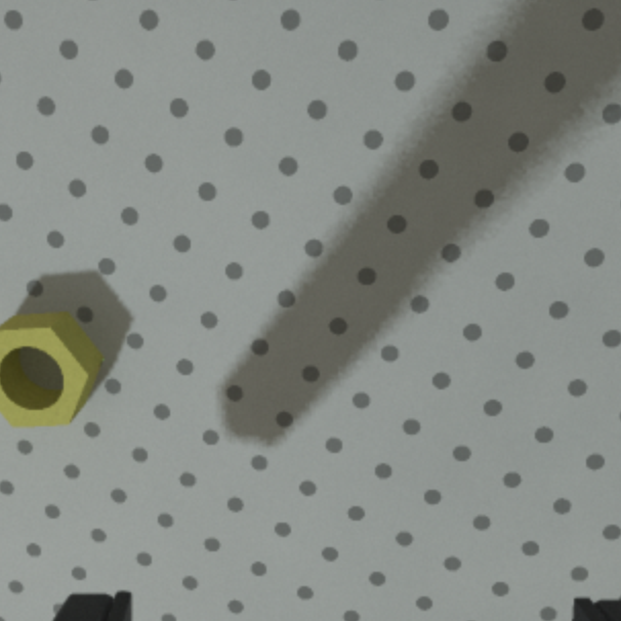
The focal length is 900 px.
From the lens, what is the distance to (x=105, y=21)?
5.02 inches

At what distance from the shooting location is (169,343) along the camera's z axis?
14.1 centimetres

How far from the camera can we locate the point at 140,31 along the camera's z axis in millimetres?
128

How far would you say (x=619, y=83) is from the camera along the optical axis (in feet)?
0.41

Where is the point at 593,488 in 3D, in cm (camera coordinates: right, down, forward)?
(4.4, 2.8, 14.2)

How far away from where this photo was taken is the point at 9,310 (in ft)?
0.46

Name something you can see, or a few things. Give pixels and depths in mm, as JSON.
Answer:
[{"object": "nut", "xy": [21, 388], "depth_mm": 141}]

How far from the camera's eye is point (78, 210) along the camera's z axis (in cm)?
13.6

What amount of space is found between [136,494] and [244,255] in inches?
1.81

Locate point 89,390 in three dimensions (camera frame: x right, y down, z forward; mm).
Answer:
(-36, 13, 142)

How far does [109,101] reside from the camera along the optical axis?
13.1 centimetres

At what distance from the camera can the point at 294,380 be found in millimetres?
141
